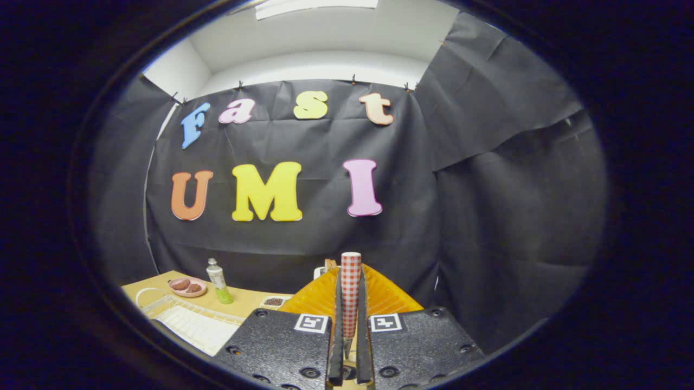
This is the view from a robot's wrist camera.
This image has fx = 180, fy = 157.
Q: Estimate how far from the lens the green-and-white tube bottle at [218, 280] is.
A: Roughly 40.6 cm
Q: Compute the norm of the vector from the wooden desk at [246, 301] to the green-and-white tube bottle at [218, 280].
A: Roughly 18.1 cm
Q: Can you tell if the wooden desk at [246, 301] is closer to the camera than the surface at [241, 177]?
A: Yes
